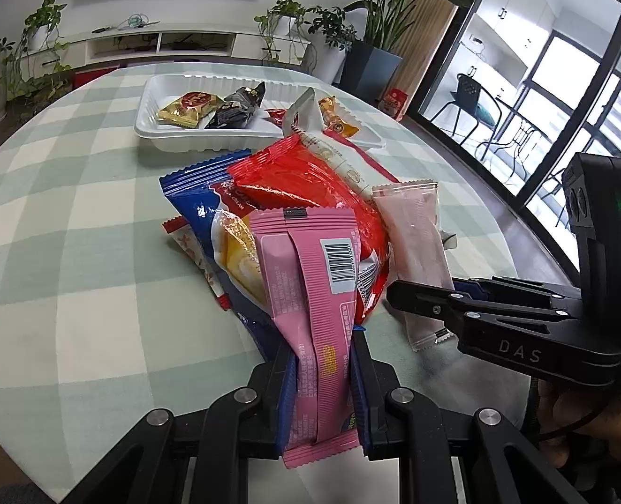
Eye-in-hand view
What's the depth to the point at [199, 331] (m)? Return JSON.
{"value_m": 0.153}
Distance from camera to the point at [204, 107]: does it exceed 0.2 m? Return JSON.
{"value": true}
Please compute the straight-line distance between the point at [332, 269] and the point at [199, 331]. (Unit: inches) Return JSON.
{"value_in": 3.7}
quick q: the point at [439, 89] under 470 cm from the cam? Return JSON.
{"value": true}
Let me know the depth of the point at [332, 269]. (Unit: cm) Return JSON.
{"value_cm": 10.6}
